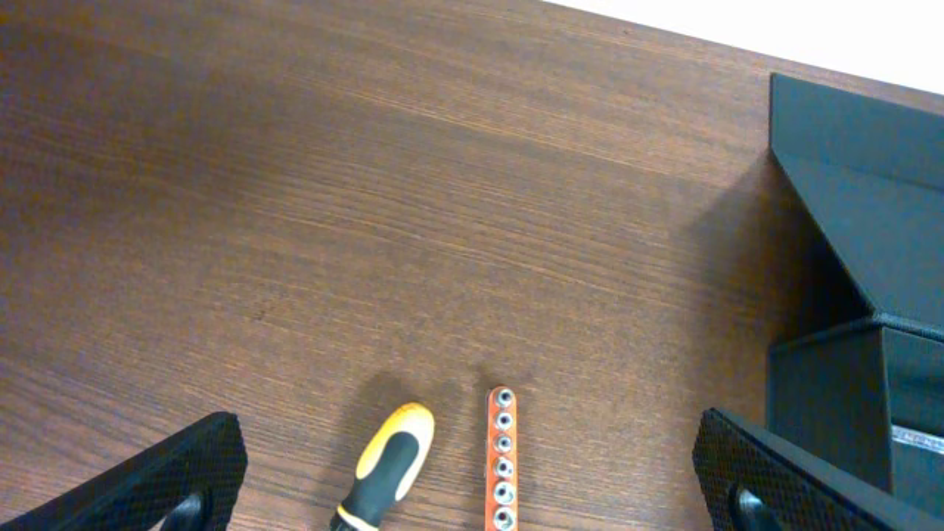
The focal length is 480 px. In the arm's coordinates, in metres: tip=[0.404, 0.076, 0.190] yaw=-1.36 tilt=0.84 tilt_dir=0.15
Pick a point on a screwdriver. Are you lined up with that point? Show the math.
Screwdriver: at (391, 459)
Spot straight below the gripper: (446, 449)
Error right in the picture ≈ -0.029 m
Error up in the picture ≈ -0.005 m
Picture right, in the arm's axes = (cos(yaw), sin(yaw)) = (cos(-1.36), sin(-1.36)) = (0.209, -0.978)
Picture up, in the arm's axes = (-sin(yaw), cos(yaw)) = (0.978, 0.209)
Move = error right · picture right + error up · picture up = -0.029 · (0.209, -0.978) + (-0.005) · (0.978, 0.209) = (-0.011, 0.027) m
New position = tip + move = (0.404, 0.076) + (-0.011, 0.027) = (0.393, 0.103) m
Length of the move = √((-0.011)² + 0.027²) = 0.029 m
Lined up (within 0.02 m)? 0.029 ≥ 0.02, so no
